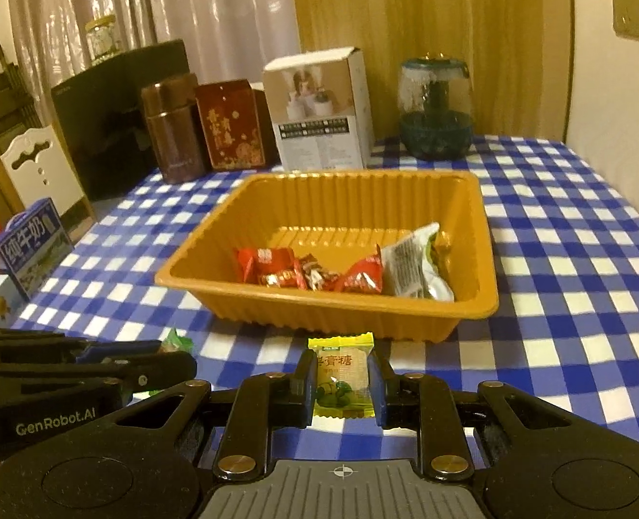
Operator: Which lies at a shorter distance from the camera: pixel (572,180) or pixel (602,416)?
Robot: Pixel (602,416)
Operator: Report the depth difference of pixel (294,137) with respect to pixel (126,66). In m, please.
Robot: -0.14 meters
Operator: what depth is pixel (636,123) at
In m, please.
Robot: 0.33 meters
